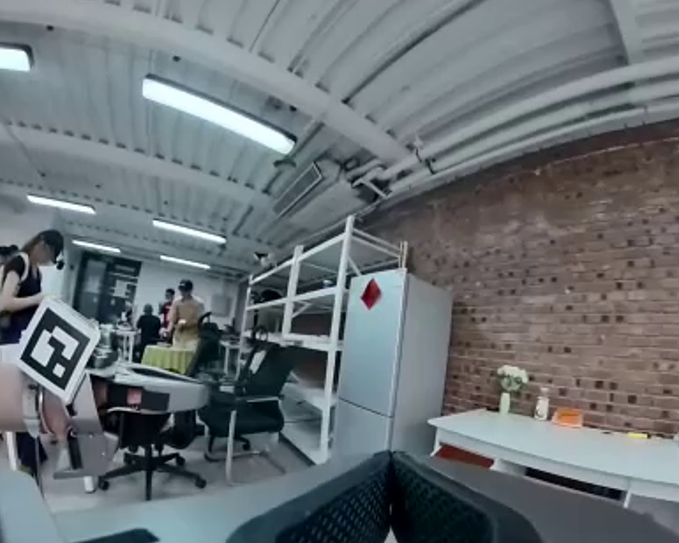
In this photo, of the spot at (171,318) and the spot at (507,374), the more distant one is the spot at (171,318).
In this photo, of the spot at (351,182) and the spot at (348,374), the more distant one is the spot at (351,182).
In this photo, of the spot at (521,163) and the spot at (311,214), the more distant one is the spot at (311,214).
